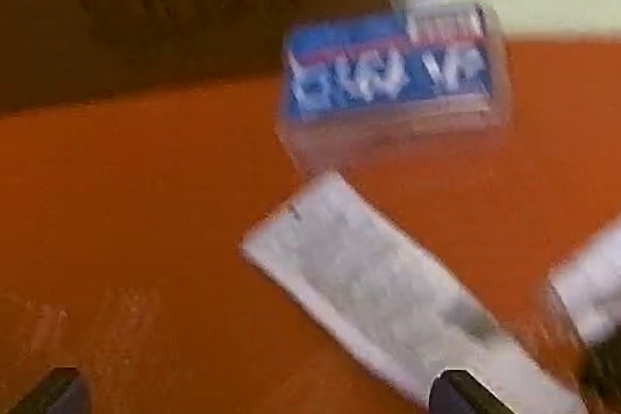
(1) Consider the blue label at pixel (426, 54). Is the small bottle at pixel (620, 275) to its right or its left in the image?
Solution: Right
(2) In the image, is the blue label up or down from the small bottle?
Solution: Up
